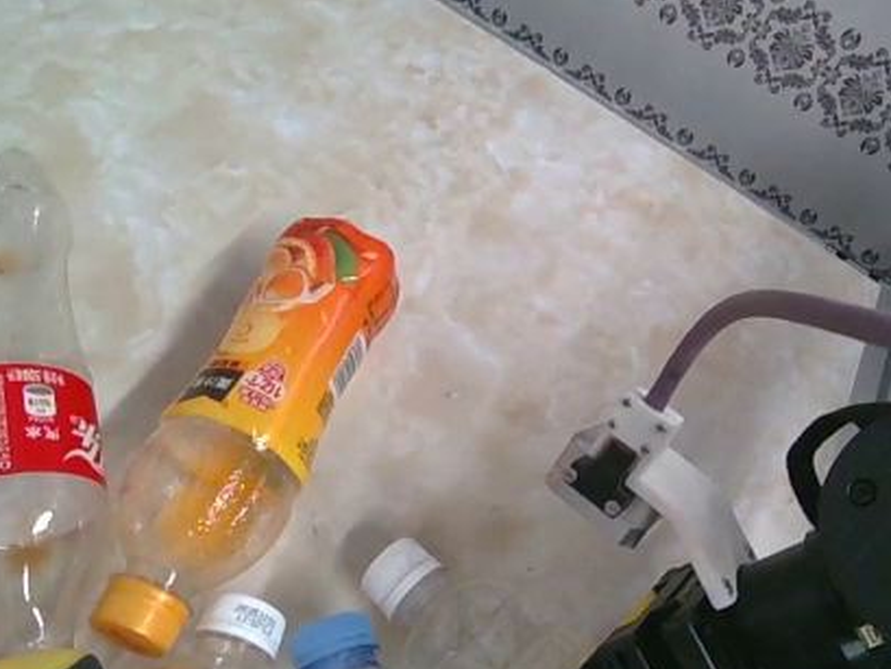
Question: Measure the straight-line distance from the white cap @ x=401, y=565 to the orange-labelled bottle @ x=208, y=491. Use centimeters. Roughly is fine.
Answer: Approximately 8 centimeters.

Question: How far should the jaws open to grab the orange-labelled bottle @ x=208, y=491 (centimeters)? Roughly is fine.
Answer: Approximately 6 centimeters.

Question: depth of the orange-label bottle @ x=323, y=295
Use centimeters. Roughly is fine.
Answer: Approximately 37 centimeters.

